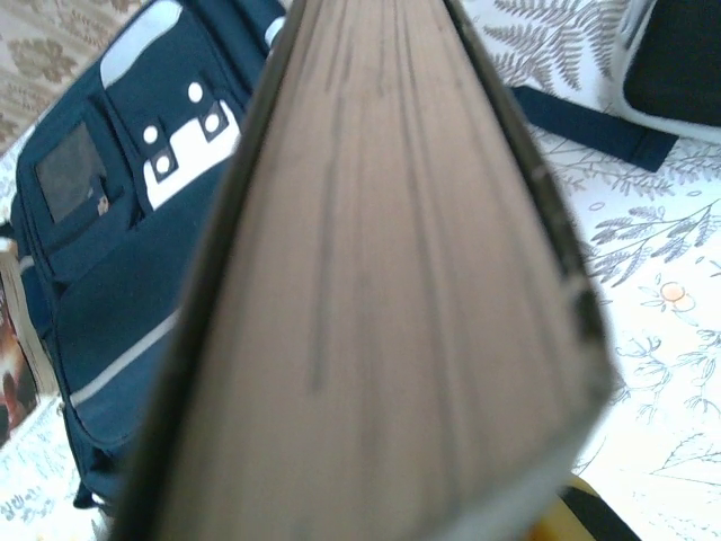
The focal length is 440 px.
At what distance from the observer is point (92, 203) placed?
400 mm

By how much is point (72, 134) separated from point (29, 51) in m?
0.217

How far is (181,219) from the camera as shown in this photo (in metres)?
0.338

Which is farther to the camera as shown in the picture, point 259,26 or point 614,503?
point 259,26

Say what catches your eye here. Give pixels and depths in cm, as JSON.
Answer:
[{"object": "bag", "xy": [101, 225], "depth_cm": 39.1}]

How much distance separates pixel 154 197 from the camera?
374 millimetres

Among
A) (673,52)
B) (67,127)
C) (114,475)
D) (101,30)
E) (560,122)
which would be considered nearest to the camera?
(673,52)

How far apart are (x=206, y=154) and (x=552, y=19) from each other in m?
0.270

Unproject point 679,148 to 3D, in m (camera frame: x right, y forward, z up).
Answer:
(0.175, 0.241, 0.068)

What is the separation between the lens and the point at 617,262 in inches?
9.76

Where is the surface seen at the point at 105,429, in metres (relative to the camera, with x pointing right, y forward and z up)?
(-0.197, 0.331, -0.122)

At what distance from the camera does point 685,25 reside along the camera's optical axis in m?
0.222

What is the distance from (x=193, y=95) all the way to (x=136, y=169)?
0.277ft

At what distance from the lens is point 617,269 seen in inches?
9.74

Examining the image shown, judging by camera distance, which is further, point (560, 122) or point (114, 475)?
point (114, 475)

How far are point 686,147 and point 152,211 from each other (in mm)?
382

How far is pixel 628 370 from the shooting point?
23.9 cm

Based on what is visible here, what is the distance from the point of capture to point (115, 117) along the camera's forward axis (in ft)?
1.298
